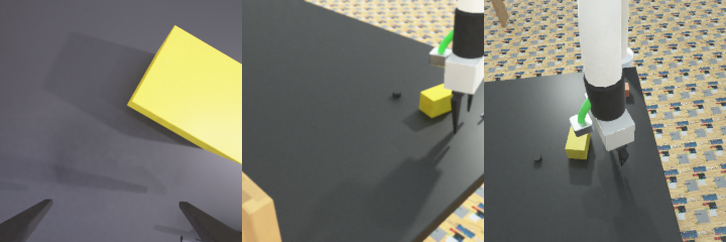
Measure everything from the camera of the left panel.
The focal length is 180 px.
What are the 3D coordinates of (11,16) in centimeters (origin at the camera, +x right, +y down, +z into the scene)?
(-7.8, -7.5, 12.6)

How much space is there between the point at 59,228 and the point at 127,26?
0.515 ft

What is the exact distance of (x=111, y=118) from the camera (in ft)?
0.427

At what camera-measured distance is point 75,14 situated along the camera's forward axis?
127 millimetres

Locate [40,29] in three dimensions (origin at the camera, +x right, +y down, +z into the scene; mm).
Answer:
(-57, -66, 127)

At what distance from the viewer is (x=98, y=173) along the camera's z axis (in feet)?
0.432

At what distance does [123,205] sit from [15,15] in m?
0.159

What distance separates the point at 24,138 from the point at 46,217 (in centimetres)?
6.2

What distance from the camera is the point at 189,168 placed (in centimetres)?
13.3

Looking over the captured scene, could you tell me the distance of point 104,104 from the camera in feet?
0.426

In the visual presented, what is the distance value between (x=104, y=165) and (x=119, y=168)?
12mm

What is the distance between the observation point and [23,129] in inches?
5.09

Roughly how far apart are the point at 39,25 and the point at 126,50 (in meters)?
0.065

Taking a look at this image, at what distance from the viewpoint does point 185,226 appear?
0.442ft

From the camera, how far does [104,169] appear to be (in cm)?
13.2

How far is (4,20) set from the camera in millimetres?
126

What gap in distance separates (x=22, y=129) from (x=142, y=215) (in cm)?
11.0

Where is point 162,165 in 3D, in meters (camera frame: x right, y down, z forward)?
(0.031, 0.034, 0.132)
